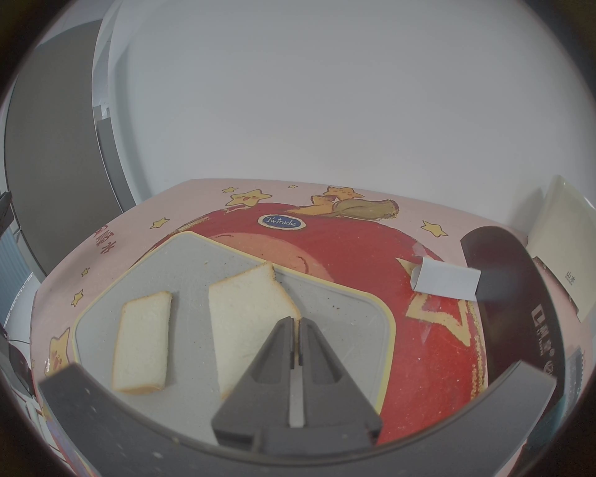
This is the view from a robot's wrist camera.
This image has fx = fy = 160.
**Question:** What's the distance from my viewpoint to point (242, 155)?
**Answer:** 38.2 centimetres

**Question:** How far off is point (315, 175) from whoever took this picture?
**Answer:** 35.6 centimetres

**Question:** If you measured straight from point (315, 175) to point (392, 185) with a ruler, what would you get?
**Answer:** 17.4 centimetres

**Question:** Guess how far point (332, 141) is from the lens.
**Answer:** 31.2 centimetres

